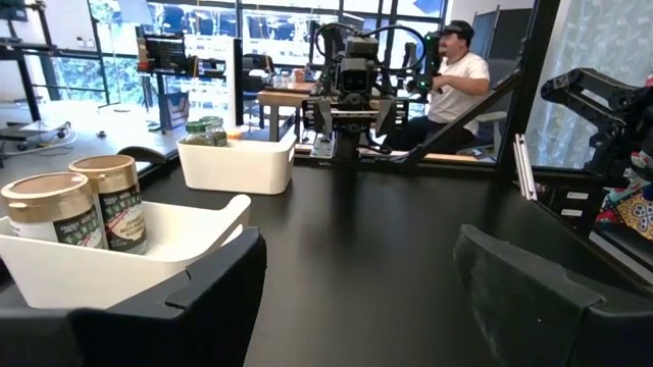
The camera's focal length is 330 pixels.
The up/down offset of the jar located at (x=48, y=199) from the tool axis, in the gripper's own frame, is 48 mm down.
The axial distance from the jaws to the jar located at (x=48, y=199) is 157 mm.
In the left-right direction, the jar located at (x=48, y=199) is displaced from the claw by 247 mm to the left.
